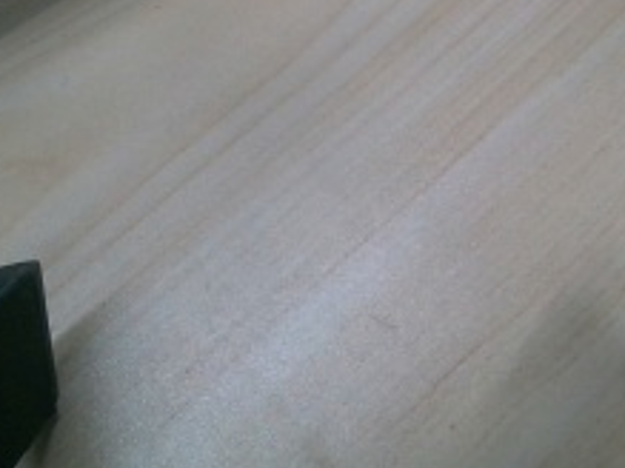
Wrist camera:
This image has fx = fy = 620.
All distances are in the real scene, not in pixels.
The spot at (138, 369) and the spot at (389, 186) sit about 5 centimetres from each other.
As the crow flies, the spot at (309, 209) to the spot at (498, 181) is 3 centimetres.
Measured from the camera, the spot at (592, 178) is 10 centimetres away.
Between the spot at (532, 121) and the spot at (138, 369), the one that lies farther from the camera is the spot at (532, 121).
The spot at (309, 209) sits 10 centimetres from the camera.
The estimated distance from the spot at (592, 178) to the spot at (146, 312) is 7 centimetres.
Along the camera's viewing axis, the spot at (498, 181) is 10 centimetres out.
